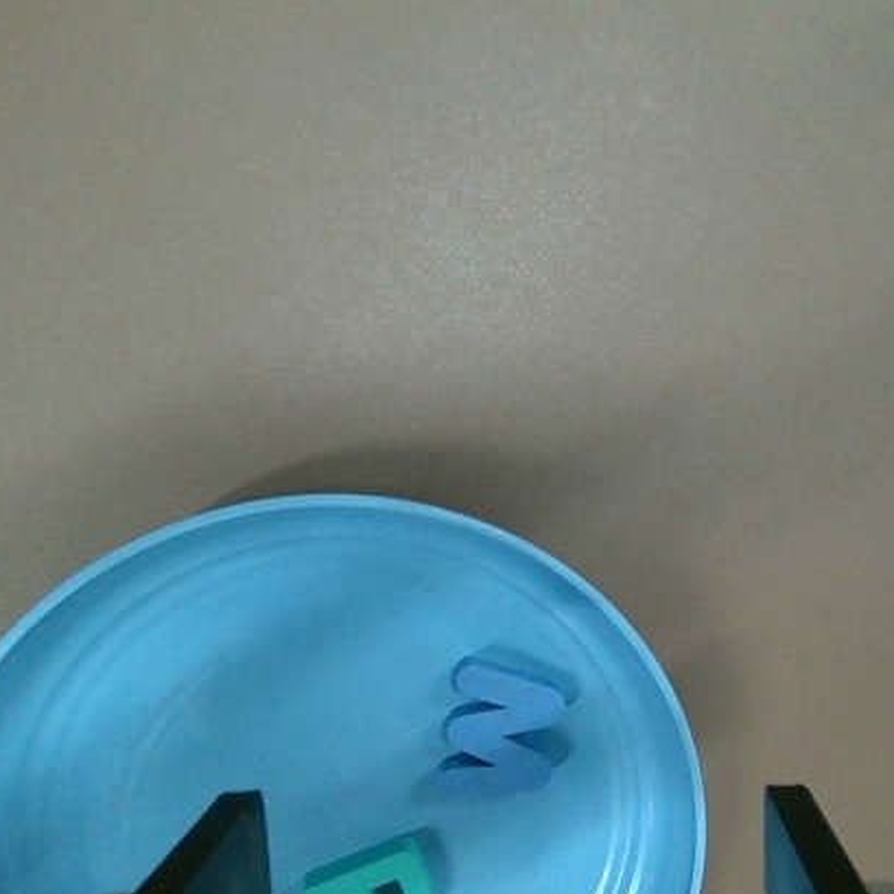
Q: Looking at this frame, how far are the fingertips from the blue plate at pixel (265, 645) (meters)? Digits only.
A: 0.097
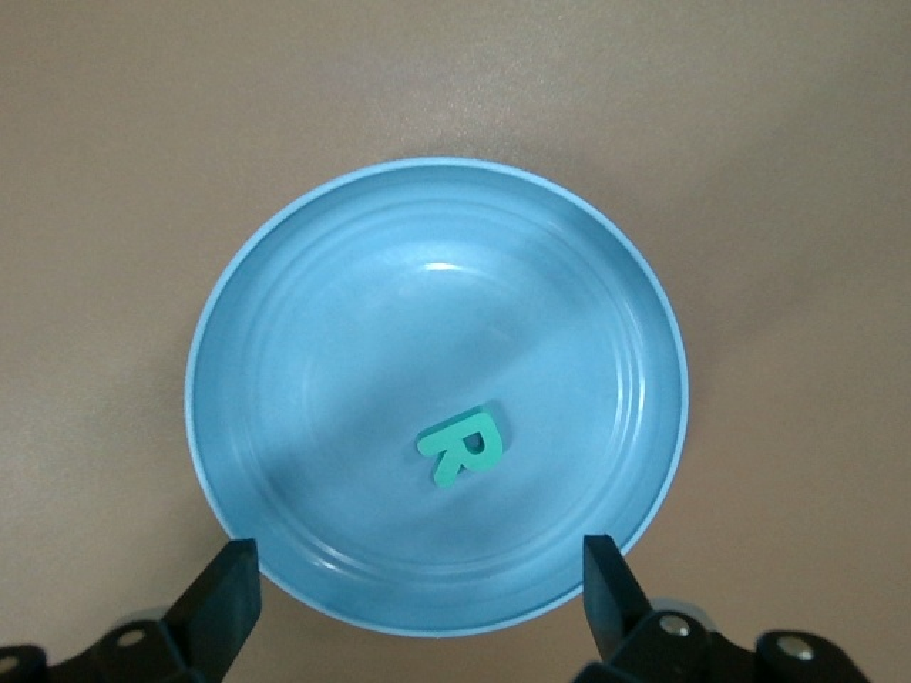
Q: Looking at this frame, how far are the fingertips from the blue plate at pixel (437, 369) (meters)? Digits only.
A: 0.086
